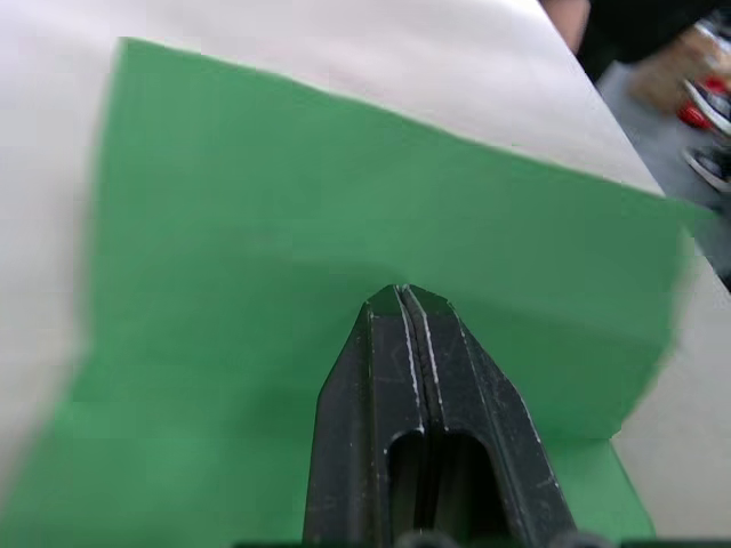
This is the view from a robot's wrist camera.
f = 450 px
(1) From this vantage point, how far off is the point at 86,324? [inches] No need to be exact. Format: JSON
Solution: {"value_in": 4}
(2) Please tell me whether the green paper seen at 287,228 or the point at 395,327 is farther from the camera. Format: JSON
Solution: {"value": "green paper seen at 287,228"}
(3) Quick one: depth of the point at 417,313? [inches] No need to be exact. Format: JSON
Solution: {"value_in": 3}
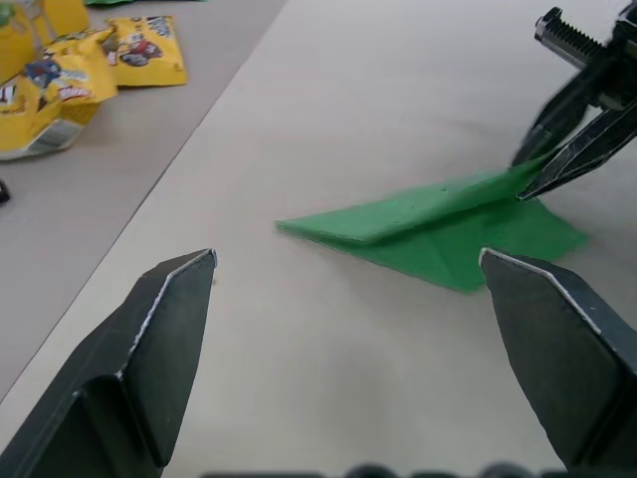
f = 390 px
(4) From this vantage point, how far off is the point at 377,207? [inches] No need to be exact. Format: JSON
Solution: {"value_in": 9}
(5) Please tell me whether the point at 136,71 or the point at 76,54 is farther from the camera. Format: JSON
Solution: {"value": "point at 136,71"}
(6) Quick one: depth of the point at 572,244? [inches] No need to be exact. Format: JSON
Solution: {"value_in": 8}
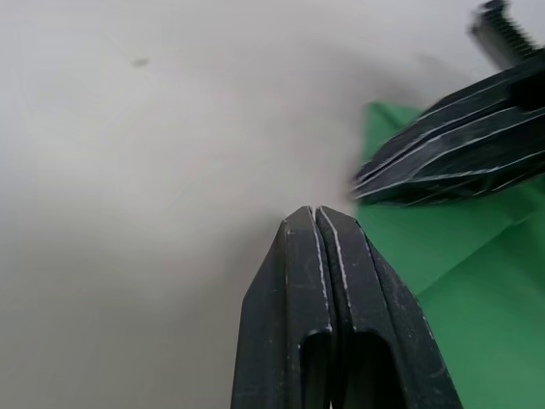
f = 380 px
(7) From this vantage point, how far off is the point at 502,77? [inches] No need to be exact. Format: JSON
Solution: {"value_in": 5}
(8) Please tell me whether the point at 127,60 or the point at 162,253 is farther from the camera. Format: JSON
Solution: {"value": "point at 127,60"}
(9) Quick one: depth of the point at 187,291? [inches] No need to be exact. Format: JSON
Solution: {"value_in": 4}
